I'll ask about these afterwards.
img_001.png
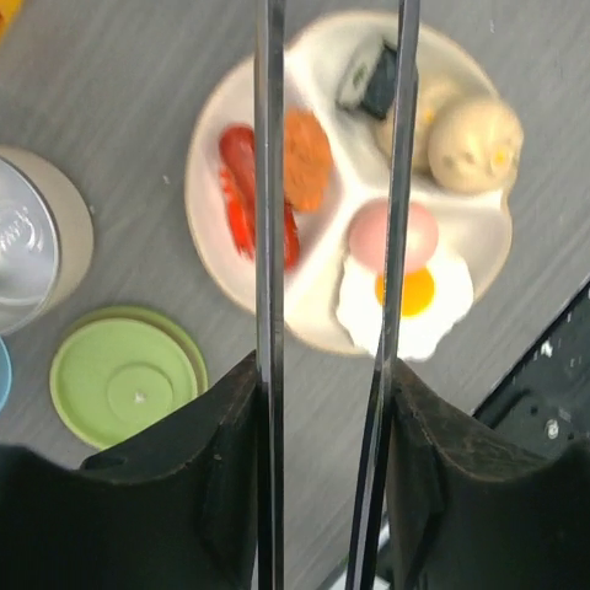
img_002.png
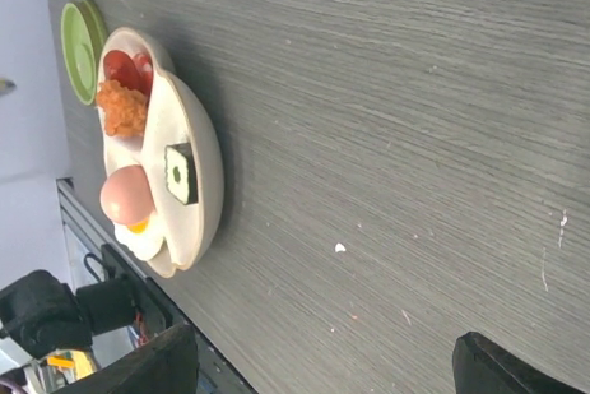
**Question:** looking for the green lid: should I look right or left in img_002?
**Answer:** left

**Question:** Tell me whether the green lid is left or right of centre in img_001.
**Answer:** left

